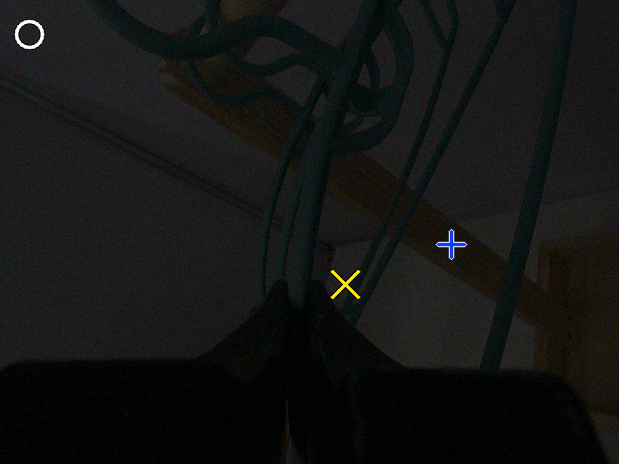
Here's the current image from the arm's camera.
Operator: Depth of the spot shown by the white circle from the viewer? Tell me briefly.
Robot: 62.0 cm or so.
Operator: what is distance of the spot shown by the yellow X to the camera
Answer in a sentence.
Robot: I'd estimate 96.5 cm.
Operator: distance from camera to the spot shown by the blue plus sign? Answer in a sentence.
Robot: It's about 37.2 cm away.
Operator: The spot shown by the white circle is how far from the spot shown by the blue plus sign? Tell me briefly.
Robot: Straight line: 73.6 cm.
